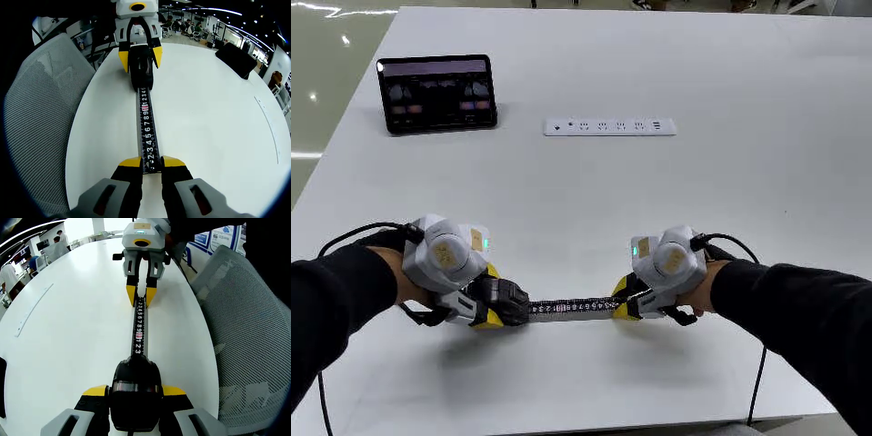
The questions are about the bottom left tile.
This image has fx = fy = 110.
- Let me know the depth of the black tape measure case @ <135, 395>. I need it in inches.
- ~2.7 in
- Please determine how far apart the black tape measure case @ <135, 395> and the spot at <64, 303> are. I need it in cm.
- ~32.3 cm
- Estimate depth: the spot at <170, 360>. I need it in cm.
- ~17.5 cm
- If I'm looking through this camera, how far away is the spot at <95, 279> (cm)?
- ~32.6 cm
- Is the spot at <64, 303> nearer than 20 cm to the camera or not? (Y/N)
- N
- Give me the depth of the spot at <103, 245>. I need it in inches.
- ~30.4 in
